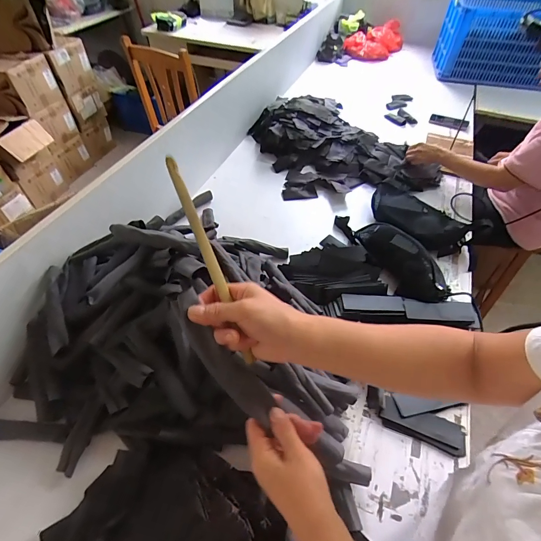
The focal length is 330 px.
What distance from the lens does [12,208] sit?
199.9 cm

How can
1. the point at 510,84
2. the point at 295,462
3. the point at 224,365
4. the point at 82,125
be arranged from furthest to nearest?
the point at 82,125, the point at 510,84, the point at 224,365, the point at 295,462

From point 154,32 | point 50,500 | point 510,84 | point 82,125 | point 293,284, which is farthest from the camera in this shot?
point 82,125

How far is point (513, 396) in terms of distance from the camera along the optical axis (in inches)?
13.95

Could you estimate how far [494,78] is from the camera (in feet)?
5.39

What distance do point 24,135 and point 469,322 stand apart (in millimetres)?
2429

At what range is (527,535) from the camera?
21.3cm

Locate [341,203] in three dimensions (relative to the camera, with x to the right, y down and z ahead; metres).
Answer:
(0.236, -0.222, 1.092)

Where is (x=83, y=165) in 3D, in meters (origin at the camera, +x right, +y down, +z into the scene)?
(-1.386, -0.775, 2.429)

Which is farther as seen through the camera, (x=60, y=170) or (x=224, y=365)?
(x=60, y=170)

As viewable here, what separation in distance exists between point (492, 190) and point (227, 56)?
1870mm

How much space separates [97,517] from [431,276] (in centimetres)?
83.8

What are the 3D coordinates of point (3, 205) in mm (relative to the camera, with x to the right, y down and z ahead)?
(-1589, -386, 1953)

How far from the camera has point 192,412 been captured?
596mm

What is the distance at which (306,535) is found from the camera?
0.977 feet

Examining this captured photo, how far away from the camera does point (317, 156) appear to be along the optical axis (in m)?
1.21

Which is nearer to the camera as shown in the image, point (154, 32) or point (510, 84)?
point (510, 84)

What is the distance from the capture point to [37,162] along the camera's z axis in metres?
2.07

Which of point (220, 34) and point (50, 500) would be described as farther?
point (220, 34)

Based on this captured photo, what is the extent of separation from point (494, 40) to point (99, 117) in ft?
8.10

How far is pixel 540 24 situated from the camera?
0.86m

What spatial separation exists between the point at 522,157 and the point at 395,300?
617 mm

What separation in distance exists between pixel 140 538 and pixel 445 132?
5.433 feet
